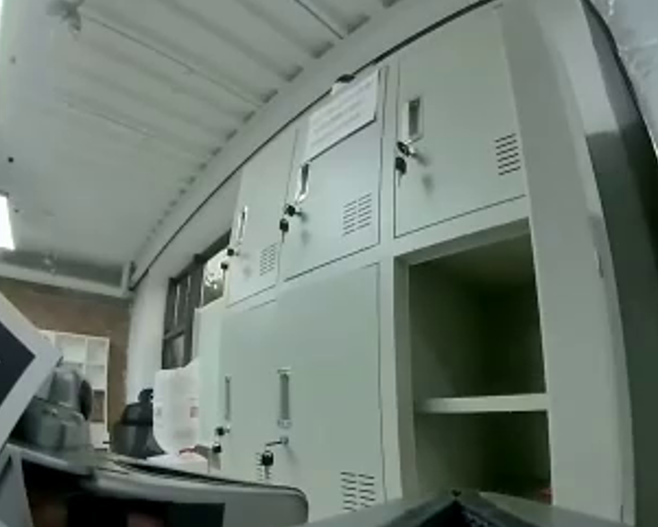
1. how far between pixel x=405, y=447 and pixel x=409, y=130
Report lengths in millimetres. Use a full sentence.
A string stretched from pixel x=405, y=447 to pixel x=409, y=130 would measure 516 millimetres.
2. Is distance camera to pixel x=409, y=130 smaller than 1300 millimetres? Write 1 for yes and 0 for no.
1
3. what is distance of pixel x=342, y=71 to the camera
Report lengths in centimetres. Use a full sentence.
Along the camera's viewing axis, pixel x=342, y=71 is 180.7 centimetres out.
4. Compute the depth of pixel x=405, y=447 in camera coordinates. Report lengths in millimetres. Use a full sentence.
Along the camera's viewing axis, pixel x=405, y=447 is 404 millimetres out.
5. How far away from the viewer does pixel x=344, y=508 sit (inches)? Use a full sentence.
Pixel x=344, y=508 has a depth from the camera of 17.5 inches.
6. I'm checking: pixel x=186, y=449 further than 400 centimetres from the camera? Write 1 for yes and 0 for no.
0
